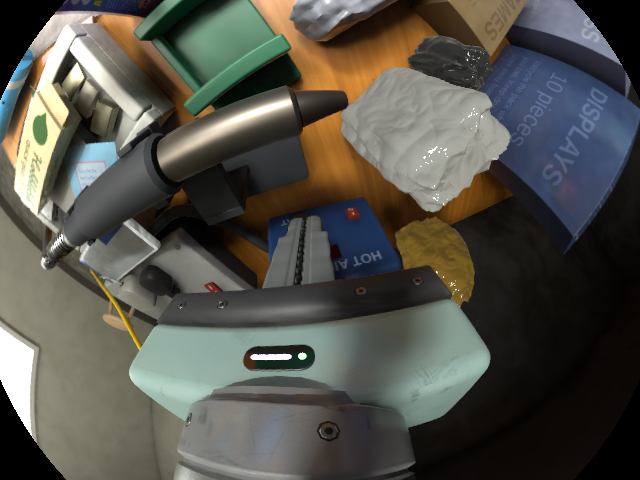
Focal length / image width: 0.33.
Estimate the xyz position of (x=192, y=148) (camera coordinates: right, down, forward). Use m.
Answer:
(-0.047, -0.034, 0.063)

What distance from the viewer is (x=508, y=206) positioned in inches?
11.20

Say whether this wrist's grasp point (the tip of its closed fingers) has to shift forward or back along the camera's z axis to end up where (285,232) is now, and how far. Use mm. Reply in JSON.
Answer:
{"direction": "forward", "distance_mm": 23}

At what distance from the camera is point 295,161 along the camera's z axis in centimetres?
17.8

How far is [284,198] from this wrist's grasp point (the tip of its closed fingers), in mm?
53

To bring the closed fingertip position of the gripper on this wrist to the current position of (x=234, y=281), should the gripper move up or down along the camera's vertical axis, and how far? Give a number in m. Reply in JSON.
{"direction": "down", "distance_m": 0.059}

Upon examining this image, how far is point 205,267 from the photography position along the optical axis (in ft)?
0.664

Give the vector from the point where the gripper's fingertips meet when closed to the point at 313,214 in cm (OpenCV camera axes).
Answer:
(0.4, -1.8, 3.4)

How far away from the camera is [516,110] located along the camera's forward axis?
103 mm

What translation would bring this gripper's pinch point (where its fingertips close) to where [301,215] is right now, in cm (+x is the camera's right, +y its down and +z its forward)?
(-0.6, -1.4, 1.5)

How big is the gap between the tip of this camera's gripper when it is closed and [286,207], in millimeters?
54

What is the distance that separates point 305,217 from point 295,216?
10 mm

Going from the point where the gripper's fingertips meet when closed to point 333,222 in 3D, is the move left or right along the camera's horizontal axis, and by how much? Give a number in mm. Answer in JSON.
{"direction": "right", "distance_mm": 25}

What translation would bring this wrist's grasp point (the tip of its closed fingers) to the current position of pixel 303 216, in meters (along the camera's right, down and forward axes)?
(-0.004, -0.013, 0.014)

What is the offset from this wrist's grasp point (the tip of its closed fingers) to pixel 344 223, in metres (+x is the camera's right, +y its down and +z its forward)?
(0.035, -0.007, 0.021)

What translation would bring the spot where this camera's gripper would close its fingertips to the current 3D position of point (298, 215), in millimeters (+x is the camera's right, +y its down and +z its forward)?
(-9, -14, 15)

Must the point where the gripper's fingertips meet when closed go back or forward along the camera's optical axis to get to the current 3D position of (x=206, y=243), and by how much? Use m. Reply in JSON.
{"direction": "forward", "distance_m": 0.025}

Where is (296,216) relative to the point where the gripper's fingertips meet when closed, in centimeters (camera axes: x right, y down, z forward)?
(-1.1, -1.3, 1.5)
